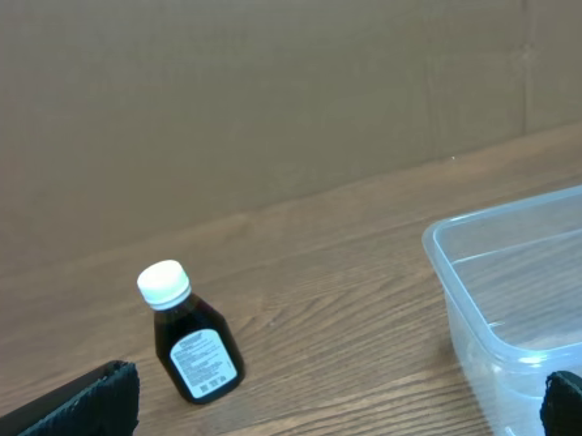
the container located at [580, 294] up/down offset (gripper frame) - down by 0.12 metres
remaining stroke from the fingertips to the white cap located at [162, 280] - 0.16 metres
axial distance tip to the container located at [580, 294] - 0.21 metres
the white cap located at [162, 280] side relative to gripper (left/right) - left
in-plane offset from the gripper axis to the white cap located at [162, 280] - left by 0.12 metres / down by 0.07 metres
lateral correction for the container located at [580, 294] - right
